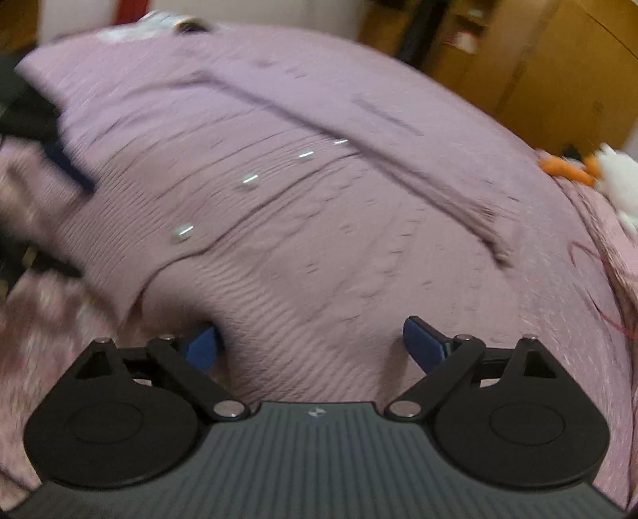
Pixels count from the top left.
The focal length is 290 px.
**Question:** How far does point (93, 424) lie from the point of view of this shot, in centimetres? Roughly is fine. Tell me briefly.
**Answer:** Maybe 4 centimetres.

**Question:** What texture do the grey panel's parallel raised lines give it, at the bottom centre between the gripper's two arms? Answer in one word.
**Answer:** Ribbed

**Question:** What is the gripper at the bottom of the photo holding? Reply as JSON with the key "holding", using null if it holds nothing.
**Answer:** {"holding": null}

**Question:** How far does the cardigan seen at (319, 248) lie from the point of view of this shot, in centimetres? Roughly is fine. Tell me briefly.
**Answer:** Around 20 centimetres.

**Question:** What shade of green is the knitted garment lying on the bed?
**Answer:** The knitted garment is not green; it is pink.

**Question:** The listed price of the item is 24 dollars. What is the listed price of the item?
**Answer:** The listed price is 24 dollars.

